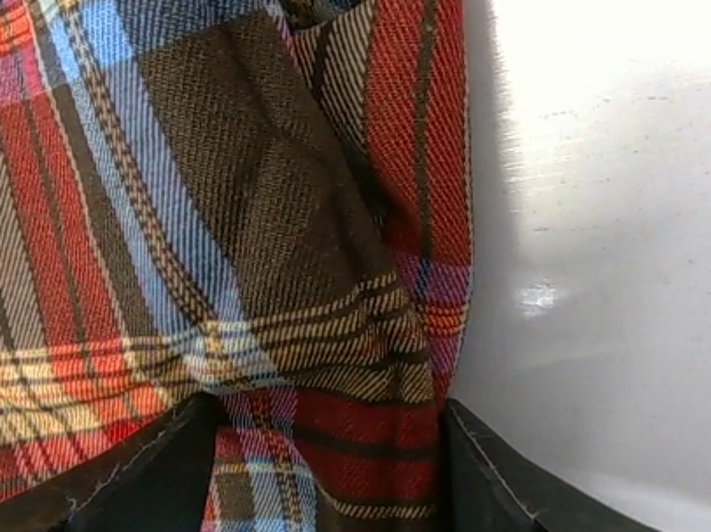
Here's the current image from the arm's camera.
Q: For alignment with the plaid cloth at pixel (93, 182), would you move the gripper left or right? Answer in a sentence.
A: In this image, the plaid cloth at pixel (93, 182) sits on the gripper's left.
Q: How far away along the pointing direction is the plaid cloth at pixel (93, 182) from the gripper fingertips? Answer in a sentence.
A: The approach-axis offset between the TCP and the plaid cloth at pixel (93, 182) is 0.017m.
